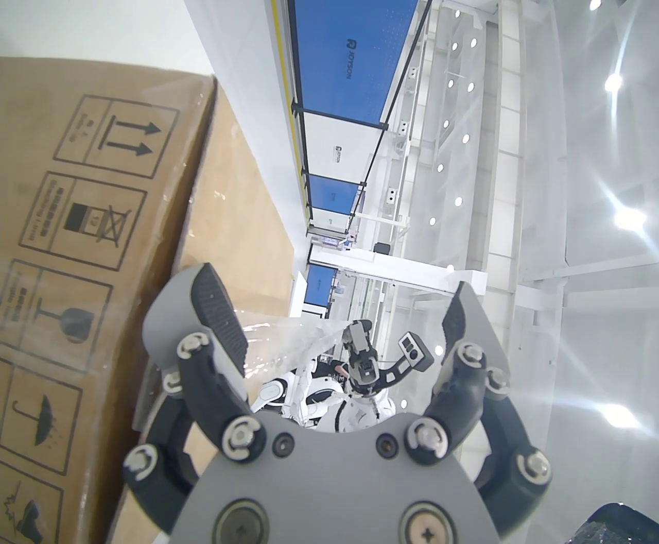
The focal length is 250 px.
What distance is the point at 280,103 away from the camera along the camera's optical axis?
7.980 feet

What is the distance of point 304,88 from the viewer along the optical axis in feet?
8.421

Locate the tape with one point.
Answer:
(278, 345)

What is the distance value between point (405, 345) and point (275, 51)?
2602mm

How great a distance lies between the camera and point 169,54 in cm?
25.1

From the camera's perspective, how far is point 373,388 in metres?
0.446

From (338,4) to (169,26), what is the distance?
2.331m

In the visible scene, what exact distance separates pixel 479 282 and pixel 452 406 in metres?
8.792

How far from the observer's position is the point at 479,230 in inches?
335.47

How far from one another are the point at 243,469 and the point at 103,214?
3.65 inches

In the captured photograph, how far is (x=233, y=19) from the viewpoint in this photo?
51.42 inches

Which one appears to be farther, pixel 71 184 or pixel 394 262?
pixel 394 262

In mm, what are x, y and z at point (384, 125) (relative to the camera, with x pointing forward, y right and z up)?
(2861, 571, 1735)

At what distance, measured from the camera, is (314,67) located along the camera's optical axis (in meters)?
2.307

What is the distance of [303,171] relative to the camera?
428.1cm

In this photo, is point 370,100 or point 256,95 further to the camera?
point 370,100

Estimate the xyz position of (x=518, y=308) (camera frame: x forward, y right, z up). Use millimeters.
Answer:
(7741, 5872, -1180)

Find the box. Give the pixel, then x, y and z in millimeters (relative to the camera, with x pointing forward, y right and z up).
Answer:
[93, 206], at (81, -85, 23)
